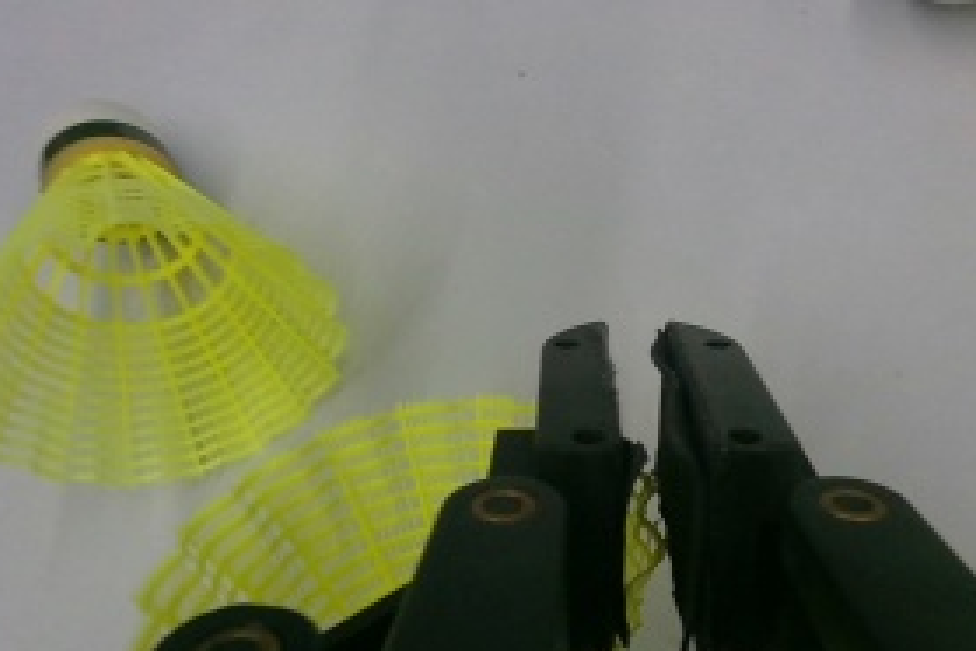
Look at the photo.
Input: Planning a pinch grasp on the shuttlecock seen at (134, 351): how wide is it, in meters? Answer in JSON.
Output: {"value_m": 0.059}
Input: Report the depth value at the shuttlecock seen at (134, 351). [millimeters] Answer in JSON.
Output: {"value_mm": 163}
